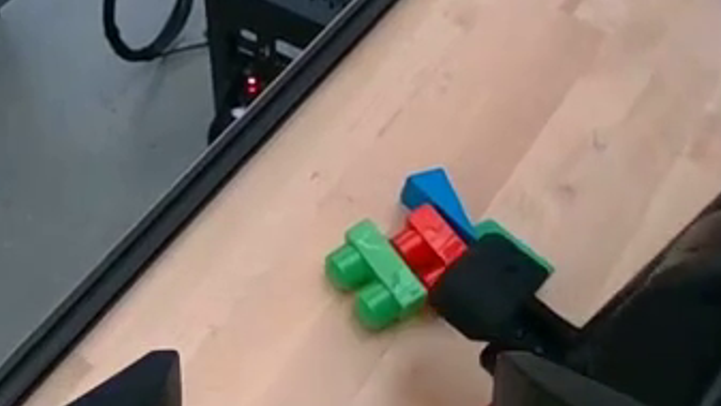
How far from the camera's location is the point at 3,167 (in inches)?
55.03

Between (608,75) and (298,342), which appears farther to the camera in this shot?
(608,75)

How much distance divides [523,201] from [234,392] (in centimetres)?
24.7

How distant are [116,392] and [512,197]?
1.493 ft

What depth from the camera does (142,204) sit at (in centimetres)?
139.1

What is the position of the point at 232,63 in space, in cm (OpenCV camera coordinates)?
(-20.5, -21.8, 109.9)

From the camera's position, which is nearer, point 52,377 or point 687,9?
point 52,377

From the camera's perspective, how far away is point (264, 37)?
1.024m

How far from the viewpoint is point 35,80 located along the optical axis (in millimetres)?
1521

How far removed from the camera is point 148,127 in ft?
4.885

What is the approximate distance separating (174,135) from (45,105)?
30.2 cm

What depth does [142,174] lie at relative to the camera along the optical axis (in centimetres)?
142.7

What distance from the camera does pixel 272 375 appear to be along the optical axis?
1.389 ft

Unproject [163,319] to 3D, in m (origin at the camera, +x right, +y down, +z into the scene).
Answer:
(-0.127, 0.075, 0.431)

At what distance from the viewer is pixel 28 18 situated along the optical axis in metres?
1.610

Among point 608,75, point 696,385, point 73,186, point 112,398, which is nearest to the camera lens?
point 112,398

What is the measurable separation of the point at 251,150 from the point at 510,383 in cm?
41.6

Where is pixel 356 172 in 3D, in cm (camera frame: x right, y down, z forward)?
(-0.5, -2.1, 51.0)

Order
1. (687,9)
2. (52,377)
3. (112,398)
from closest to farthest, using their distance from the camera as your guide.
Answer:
(112,398), (52,377), (687,9)

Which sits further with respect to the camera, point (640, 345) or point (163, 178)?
point (163, 178)

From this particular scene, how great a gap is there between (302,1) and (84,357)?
67.8 centimetres

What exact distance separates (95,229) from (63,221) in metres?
0.070

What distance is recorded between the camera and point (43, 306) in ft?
4.116
